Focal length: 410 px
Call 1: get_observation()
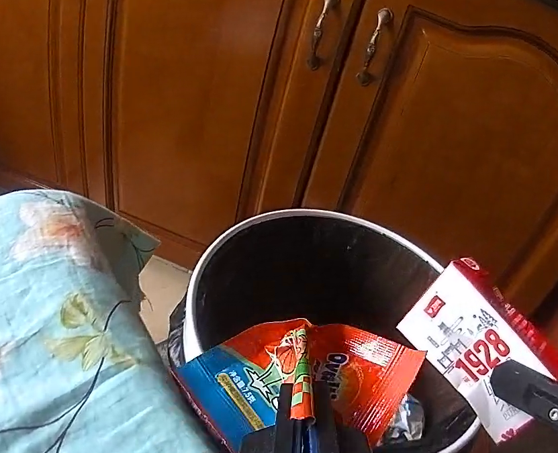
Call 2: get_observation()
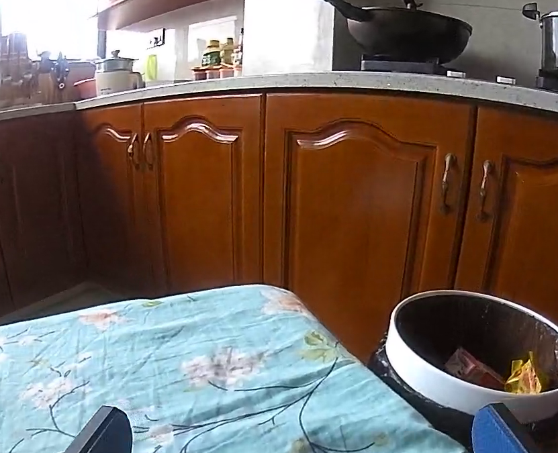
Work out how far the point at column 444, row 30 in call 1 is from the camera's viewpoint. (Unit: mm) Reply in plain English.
That's 395mm.
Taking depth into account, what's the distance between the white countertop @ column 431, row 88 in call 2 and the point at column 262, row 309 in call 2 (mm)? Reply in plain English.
Approximately 462mm.
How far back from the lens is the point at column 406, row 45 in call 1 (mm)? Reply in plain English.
Looks like 419mm.
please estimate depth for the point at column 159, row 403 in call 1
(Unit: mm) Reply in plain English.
Looks like 201mm.
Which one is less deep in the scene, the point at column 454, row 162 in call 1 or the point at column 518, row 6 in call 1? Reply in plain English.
The point at column 518, row 6 in call 1, by the look of it.
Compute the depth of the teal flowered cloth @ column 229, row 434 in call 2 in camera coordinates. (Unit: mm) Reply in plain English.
Estimated at 228mm.
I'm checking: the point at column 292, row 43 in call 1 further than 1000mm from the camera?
No
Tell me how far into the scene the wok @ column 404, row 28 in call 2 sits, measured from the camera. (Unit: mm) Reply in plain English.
798mm.
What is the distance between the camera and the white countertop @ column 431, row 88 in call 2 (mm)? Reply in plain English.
I'd estimate 619mm.
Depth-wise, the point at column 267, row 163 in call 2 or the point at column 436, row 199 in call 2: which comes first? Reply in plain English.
The point at column 436, row 199 in call 2 is the nearer one.
